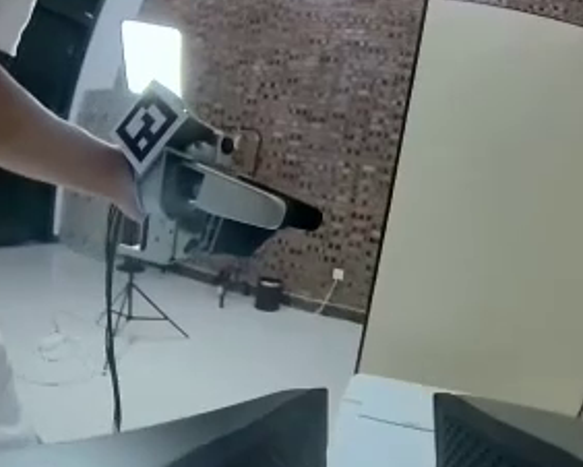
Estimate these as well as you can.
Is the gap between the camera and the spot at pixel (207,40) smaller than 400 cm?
yes
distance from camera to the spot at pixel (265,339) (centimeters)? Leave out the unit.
208.7
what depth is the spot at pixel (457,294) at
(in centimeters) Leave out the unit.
89.5
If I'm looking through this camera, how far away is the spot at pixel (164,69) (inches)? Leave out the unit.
55.9
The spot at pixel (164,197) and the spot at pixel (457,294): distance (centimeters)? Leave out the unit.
92.0
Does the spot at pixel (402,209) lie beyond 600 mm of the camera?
yes
